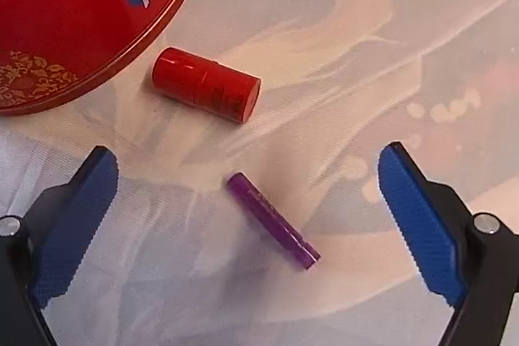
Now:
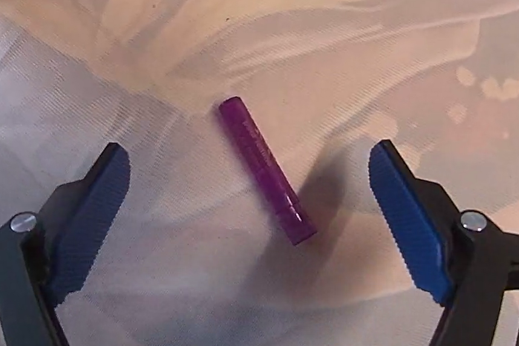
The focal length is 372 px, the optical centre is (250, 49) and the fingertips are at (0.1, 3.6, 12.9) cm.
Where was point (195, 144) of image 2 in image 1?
[215, 213]
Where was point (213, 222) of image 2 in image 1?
[239, 267]
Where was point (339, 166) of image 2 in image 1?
[325, 205]
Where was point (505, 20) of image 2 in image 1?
[445, 49]
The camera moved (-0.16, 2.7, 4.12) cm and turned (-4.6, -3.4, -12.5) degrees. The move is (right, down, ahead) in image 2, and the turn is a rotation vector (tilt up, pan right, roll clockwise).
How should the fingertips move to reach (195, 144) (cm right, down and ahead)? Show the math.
Match in image 1: (215, 213)
Lens distortion: too large to triangulate
Estimated depth ≈ 13.8 cm
Right of the camera = (x - centre x) * depth / focal length = (195 - 250) * 13.8 / 372 = -2.0 cm
Down from the camera = (y - centre y) * depth / focal length = (144 - 49) * 13.8 / 372 = 3.5 cm
From the fingertips = (right, down, depth) - fingertips = (-2.0, 3.5, 13.8) - (0.1, 3.6, 12.9) = (-2.1, -0.1, 0.9) cm
Between the fingers? maybe
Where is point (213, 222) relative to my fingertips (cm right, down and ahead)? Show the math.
Match in image 1: (239, 267)
Lens distortion: too large to triangulate
Estimated depth ≈ 12.6 cm
Right of the camera ≈ -1.3 cm
Down from the camera ≈ 6.4 cm
From the fingertips = (right, down, depth) - fingertips = (-1.3, 6.4, 12.6) - (0.1, 3.6, 12.9) = (-1.4, 2.8, -0.3) cm
Between the fingers? no
